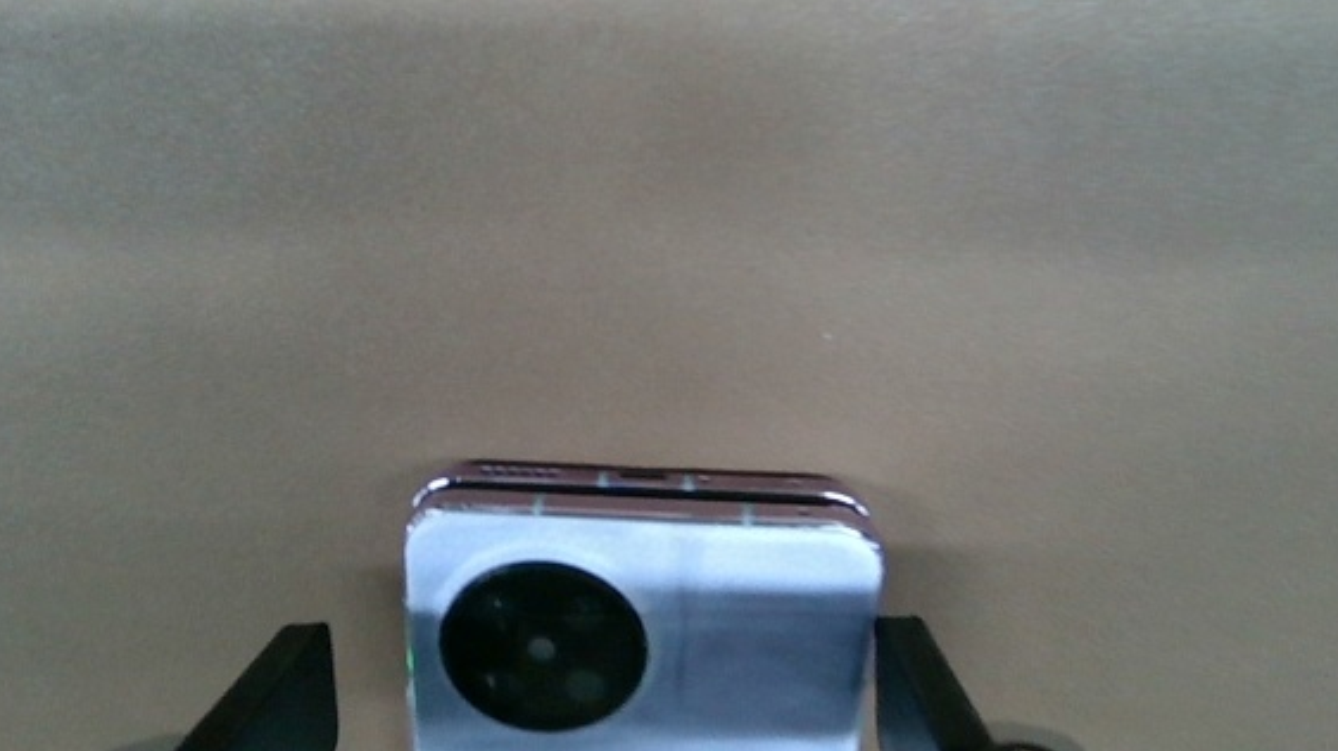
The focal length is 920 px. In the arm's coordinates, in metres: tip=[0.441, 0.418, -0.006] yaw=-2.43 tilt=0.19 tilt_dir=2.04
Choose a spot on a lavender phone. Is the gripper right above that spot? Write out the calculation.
Lavender phone: pixel (685, 654)
Spot straight below the gripper: (605, 635)
Gap right in the picture ≈ 0.015 m
Gap up in the picture ≈ 0.011 m, ignoring height (the point only appears below the landing spot because of the viewpoint)
Picture right, in the arm's axes = (cos(yaw), sin(yaw)) = (cos(-2.43), sin(-2.43)) = (-0.757, -0.653)
Picture up, in the arm's axes = (-sin(yaw), cos(yaw)) = (0.653, -0.757)
Move = gap right × picture right + gap up × picture up = 0.015 × (-0.757, -0.653) + 0.011 × (0.653, -0.757) = (-0.004, -0.018) m
Goal = tip + move = (0.441, 0.418) + (-0.004, -0.018) = (0.437, 0.400) m
Distance to move = √((-0.004)² + (-0.018)²) = 0.018 m
Lined up (within 0.02 m)? 0.018 < 0.02, so yes
